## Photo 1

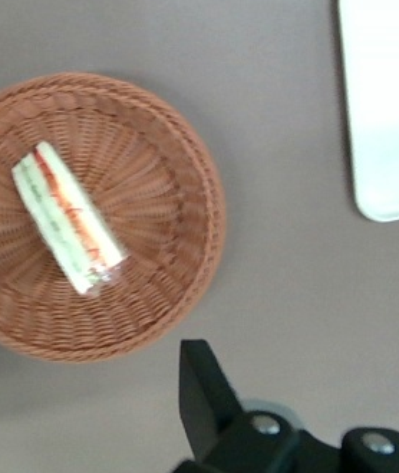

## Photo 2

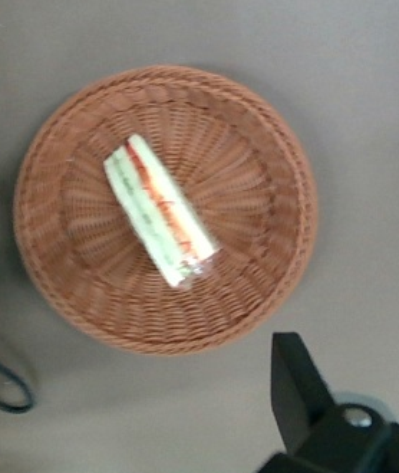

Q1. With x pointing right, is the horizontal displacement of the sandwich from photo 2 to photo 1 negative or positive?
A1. negative

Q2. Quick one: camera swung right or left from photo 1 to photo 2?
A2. left

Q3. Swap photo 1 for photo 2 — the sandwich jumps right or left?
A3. right

